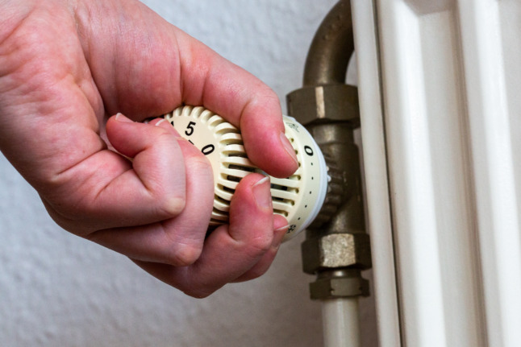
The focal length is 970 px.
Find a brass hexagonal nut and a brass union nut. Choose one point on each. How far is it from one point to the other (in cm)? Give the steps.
Brass hexagonal nut: pixel (324, 104), depth: about 43.6 cm
Brass union nut: pixel (336, 252), depth: about 43.1 cm
Offset across the image: about 6.6 cm
Depth offset = 43.6 - 43.1 = 0.5 cm
Distance = sqrt(offset across the image^2 + depth offset^2) = sqrt(6.6^2 + 0.5^2) = 6.6 cm
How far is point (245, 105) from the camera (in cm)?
37.3
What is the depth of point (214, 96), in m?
0.38
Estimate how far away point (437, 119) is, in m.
0.39
